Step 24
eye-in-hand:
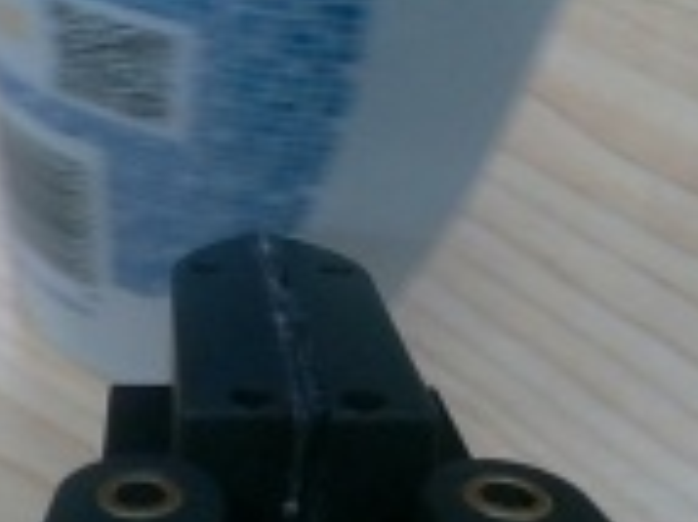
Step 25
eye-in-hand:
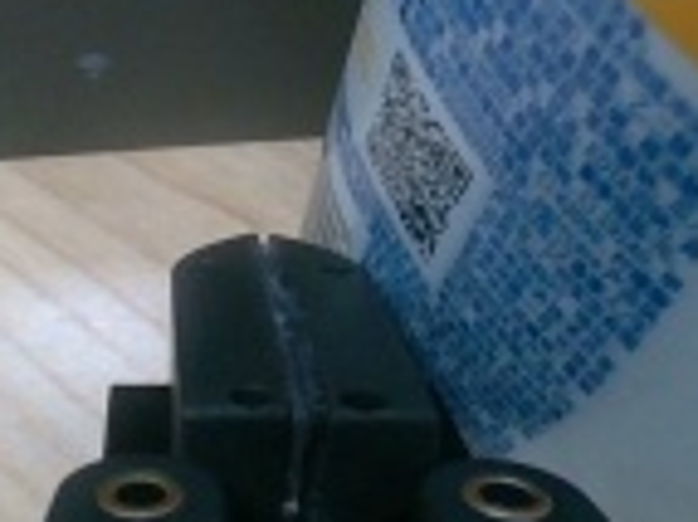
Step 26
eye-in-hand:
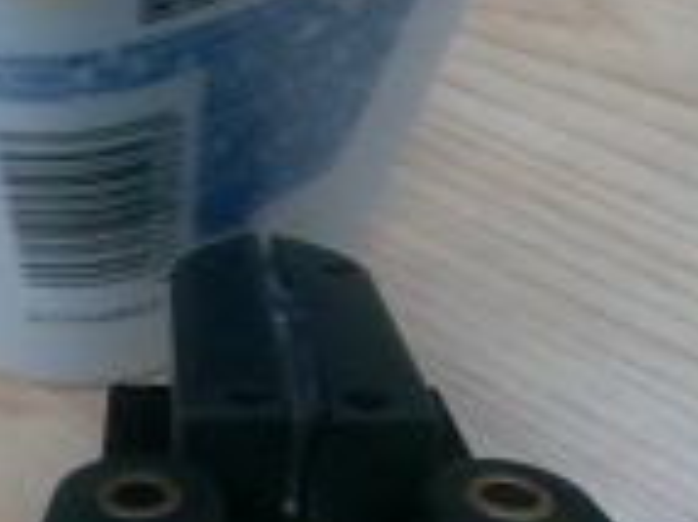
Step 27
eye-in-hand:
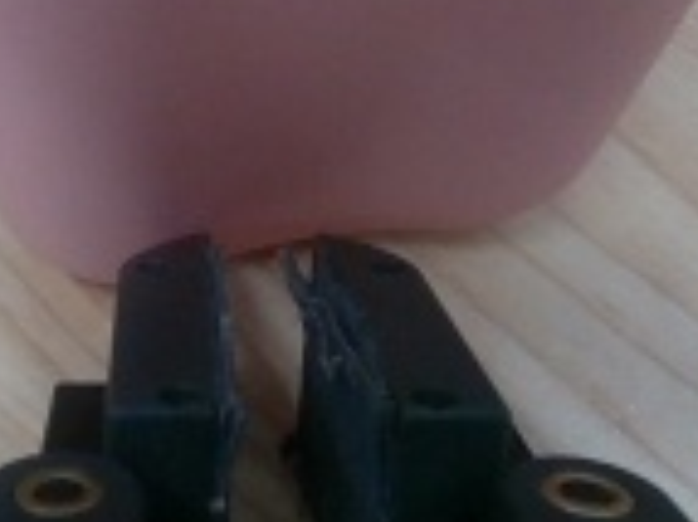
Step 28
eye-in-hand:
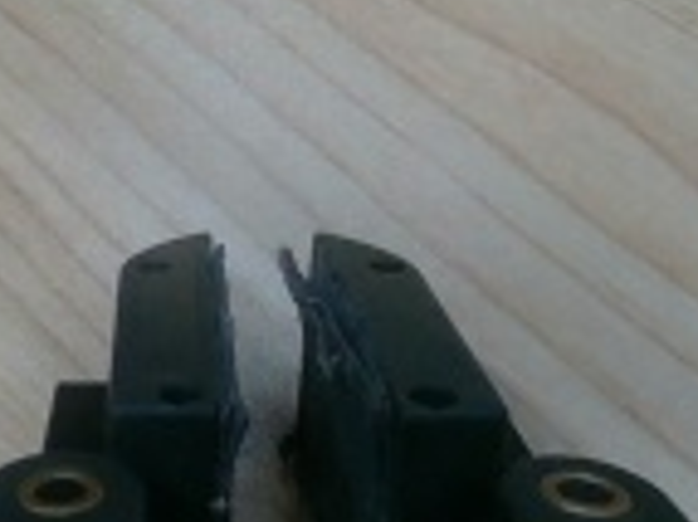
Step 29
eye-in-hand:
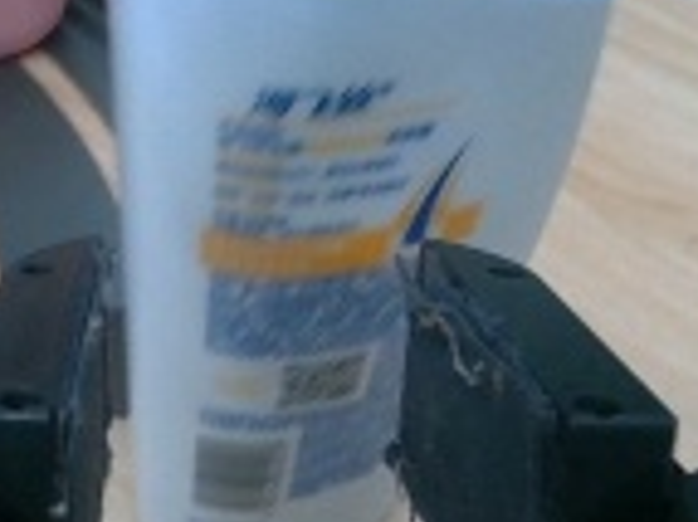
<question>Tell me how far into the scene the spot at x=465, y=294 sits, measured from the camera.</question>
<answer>The spot at x=465, y=294 sits 0.099 meters from the camera.</answer>
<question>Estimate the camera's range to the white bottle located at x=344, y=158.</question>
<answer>Relative to the camera, the white bottle located at x=344, y=158 sits at a depth of 0.117 meters.</answer>
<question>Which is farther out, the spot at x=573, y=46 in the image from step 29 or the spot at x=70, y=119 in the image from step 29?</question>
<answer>Between the spot at x=573, y=46 in the image from step 29 and the spot at x=70, y=119 in the image from step 29, the more distant from the lens is the spot at x=70, y=119 in the image from step 29.</answer>
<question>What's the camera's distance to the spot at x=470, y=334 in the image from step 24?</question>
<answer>From where the picture was taken, the spot at x=470, y=334 in the image from step 24 is about 0.168 meters away.</answer>
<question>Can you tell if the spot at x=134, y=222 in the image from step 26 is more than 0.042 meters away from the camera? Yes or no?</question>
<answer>yes</answer>
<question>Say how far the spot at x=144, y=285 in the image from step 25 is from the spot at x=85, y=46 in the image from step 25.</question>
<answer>The segment joining the spot at x=144, y=285 in the image from step 25 and the spot at x=85, y=46 in the image from step 25 has a length of 0.035 meters.</answer>
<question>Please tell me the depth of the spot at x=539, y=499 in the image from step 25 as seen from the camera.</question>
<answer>The distance from the camera to the spot at x=539, y=499 in the image from step 25 is 0.076 meters.</answer>
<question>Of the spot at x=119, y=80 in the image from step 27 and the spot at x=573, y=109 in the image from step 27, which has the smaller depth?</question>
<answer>Between the spot at x=573, y=109 in the image from step 27 and the spot at x=119, y=80 in the image from step 27, the nearer to the camera turns out to be the spot at x=119, y=80 in the image from step 27.</answer>
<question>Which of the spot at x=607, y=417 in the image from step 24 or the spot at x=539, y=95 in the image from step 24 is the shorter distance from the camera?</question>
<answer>In the comparison between the spot at x=607, y=417 in the image from step 24 and the spot at x=539, y=95 in the image from step 24, the closer to the camera is the spot at x=607, y=417 in the image from step 24.</answer>
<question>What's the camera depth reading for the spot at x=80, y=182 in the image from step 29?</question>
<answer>The spot at x=80, y=182 in the image from step 29 lies at roughly 0.258 meters from the camera.</answer>
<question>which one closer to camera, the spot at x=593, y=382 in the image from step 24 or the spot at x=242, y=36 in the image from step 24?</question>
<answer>When the spot at x=593, y=382 in the image from step 24 and the spot at x=242, y=36 in the image from step 24 are compared by distance to the camera, the closer is the spot at x=242, y=36 in the image from step 24.</answer>
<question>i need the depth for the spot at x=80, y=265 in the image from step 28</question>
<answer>The spot at x=80, y=265 in the image from step 28 is at a depth of 0.119 meters.</answer>
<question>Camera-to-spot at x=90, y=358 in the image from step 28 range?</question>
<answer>The photo places the spot at x=90, y=358 in the image from step 28 at a depth of 0.114 meters.</answer>
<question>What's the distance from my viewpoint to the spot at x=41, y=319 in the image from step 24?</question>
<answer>The camera sees the spot at x=41, y=319 in the image from step 24 at a depth of 0.154 meters.</answer>
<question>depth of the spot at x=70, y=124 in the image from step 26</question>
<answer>Measured from the camera, the spot at x=70, y=124 in the image from step 26 is 0.083 meters away.</answer>
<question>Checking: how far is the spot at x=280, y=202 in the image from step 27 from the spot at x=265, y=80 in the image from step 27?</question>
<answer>The direct distance between the spot at x=280, y=202 in the image from step 27 and the spot at x=265, y=80 in the image from step 27 works out to 0.011 meters.</answer>
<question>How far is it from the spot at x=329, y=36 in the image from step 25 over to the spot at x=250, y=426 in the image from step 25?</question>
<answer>The vector from the spot at x=329, y=36 in the image from step 25 to the spot at x=250, y=426 in the image from step 25 has a length of 0.083 meters.</answer>
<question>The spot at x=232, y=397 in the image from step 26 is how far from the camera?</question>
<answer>The depth of the spot at x=232, y=397 in the image from step 26 is 0.079 meters.</answer>
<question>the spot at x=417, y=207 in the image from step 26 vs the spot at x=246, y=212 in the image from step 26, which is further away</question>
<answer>Of the spot at x=417, y=207 in the image from step 26 and the spot at x=246, y=212 in the image from step 26, the more remote from the camera is the spot at x=417, y=207 in the image from step 26.</answer>
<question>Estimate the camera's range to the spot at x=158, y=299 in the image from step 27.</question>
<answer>In camera coordinates, the spot at x=158, y=299 in the image from step 27 has a depth of 0.085 meters.</answer>
